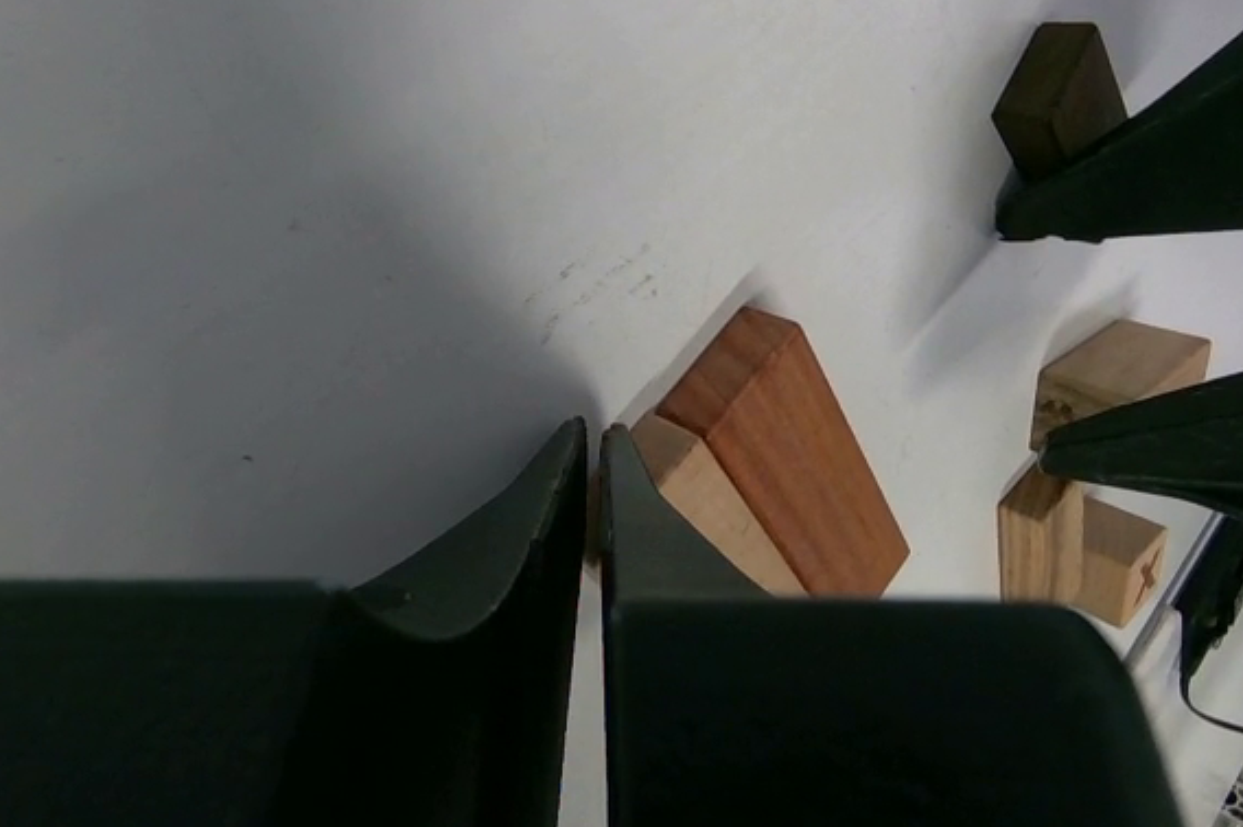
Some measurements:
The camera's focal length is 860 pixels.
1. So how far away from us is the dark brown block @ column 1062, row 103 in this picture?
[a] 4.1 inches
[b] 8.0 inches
b
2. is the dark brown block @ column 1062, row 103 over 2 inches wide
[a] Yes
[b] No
b
